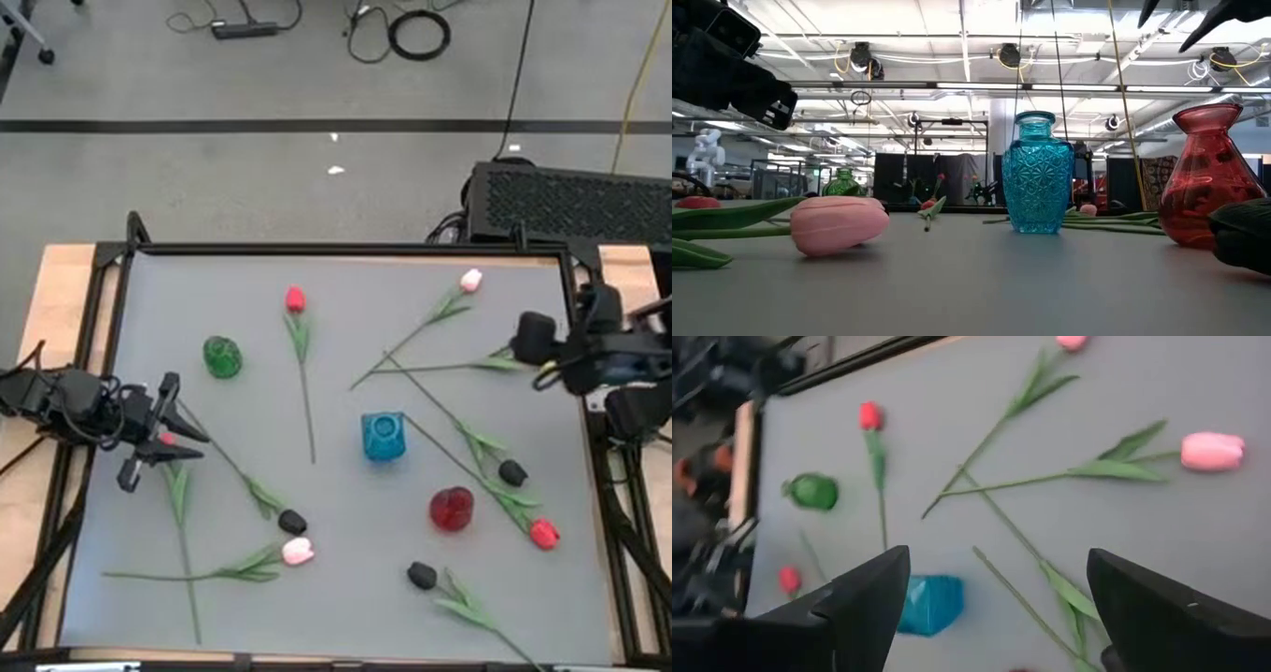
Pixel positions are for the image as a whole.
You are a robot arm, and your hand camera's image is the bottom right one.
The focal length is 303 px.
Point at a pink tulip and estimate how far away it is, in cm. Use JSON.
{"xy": [1212, 451], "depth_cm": 27.5}
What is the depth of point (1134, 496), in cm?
32.1
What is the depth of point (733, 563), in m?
0.486
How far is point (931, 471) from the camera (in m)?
0.457
